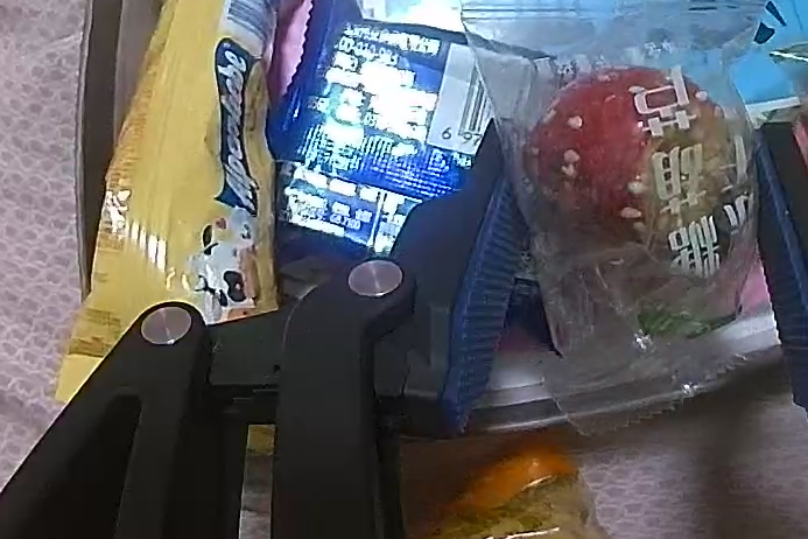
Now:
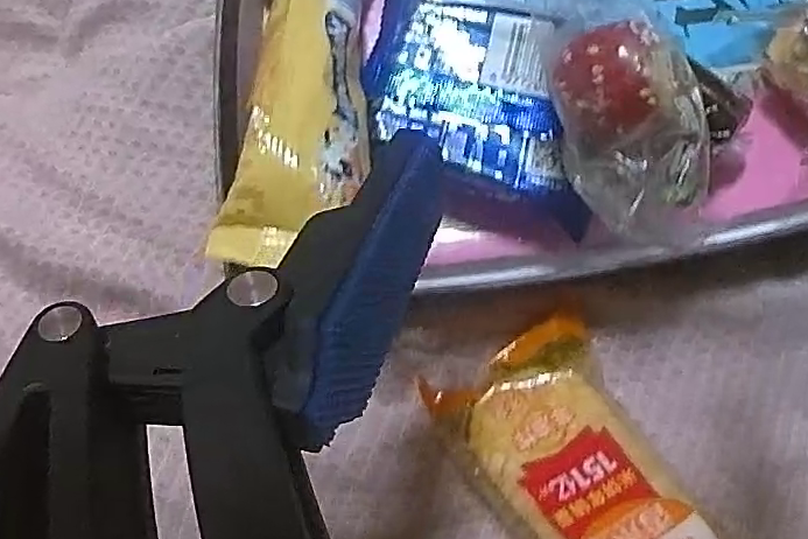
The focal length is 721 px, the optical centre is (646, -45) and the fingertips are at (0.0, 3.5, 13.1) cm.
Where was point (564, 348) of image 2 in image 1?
[548, 492]
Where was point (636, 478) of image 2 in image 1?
out of view
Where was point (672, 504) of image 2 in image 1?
out of view
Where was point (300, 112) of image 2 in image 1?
[173, 192]
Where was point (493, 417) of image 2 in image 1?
out of view
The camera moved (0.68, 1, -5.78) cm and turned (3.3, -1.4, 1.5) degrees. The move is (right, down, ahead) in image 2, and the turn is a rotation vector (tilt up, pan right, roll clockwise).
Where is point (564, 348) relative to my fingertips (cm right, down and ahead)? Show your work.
Same point in image 1: (548, 492)
Lens distortion: too large to triangulate
Depth by eye ≈ 16.0 cm
Right of the camera ≈ -2.0 cm
Down from the camera ≈ 9.8 cm
Offset = (right, down, depth) − fingertips = (-2.0, 9.8, 16.0) − (0.0, 3.5, 13.1) = (-2.0, 6.3, 2.9) cm
Would closing now pinch that exact spot? no
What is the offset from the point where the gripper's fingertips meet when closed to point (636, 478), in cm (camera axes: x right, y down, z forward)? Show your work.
Same point in image 1: out of view, so can't triangulate
Depth by eye ≈ 13.9 cm
Right of the camera ≈ -0.2 cm
Down from the camera ≈ 12.5 cm
Offset = (right, down, depth) − fingertips = (-0.2, 12.5, 13.9) − (0.0, 3.5, 13.1) = (-0.2, 9.0, 0.8) cm
Would closing now pinch that exact spot? no
